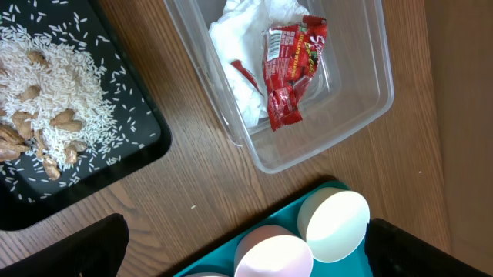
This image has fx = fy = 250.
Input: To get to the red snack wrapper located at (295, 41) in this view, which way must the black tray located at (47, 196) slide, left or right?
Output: right
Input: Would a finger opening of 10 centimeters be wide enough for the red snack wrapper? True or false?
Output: true
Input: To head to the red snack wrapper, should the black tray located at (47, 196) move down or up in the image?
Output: up
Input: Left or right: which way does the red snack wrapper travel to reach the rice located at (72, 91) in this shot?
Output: left
